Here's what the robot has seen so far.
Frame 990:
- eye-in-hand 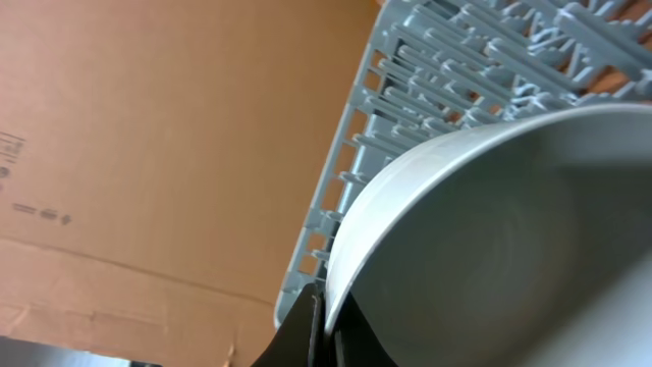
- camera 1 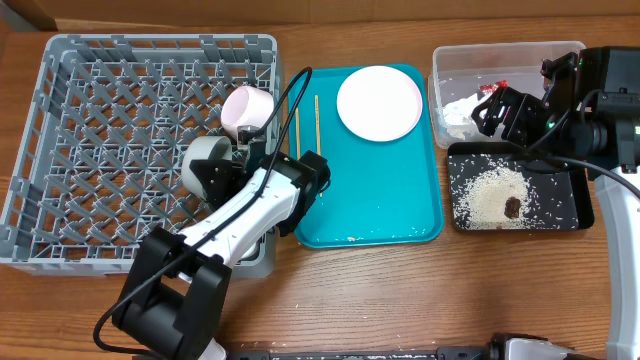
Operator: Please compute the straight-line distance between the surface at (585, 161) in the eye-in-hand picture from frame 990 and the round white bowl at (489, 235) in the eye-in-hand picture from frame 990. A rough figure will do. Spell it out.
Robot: four centimetres
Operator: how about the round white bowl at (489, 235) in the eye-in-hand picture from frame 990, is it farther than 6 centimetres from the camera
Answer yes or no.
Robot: yes
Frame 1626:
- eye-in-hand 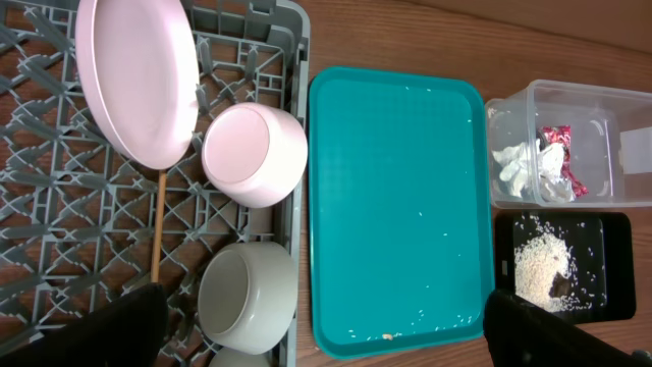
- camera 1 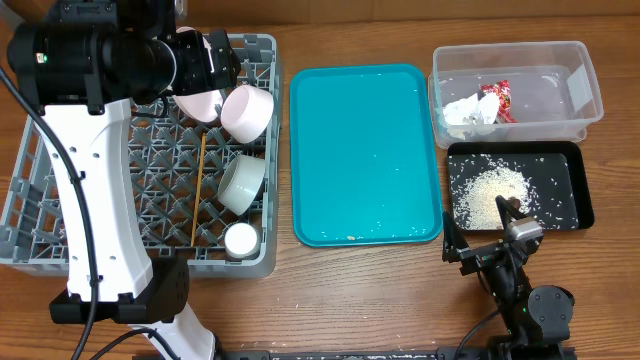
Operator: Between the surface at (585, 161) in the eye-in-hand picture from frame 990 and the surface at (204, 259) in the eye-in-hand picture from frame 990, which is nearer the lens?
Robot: the surface at (585, 161) in the eye-in-hand picture from frame 990
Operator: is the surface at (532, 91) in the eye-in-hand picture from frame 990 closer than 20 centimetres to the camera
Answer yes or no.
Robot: no
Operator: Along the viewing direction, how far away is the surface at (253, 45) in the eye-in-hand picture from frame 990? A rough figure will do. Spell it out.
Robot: sixty-two centimetres
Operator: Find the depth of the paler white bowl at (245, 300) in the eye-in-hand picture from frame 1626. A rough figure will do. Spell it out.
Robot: thirty-one centimetres
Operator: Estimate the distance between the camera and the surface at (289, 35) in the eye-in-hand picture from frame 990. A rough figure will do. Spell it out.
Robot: sixty-four centimetres
